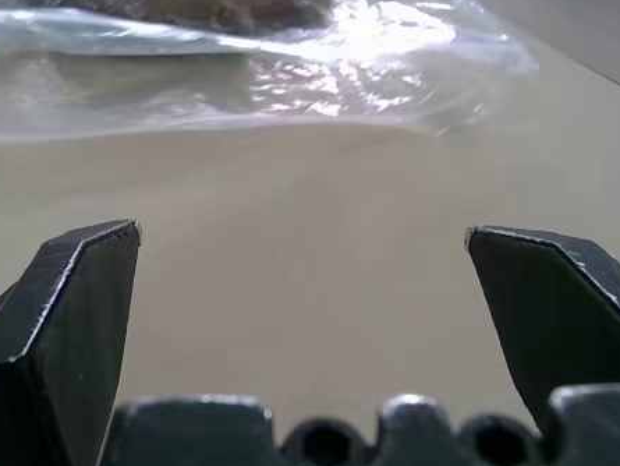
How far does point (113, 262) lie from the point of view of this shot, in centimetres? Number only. 8.4
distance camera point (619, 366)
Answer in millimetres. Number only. 67
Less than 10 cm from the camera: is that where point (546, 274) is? yep
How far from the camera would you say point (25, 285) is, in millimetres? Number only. 65
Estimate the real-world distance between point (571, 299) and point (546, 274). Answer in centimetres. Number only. 0.6
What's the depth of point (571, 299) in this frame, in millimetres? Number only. 74
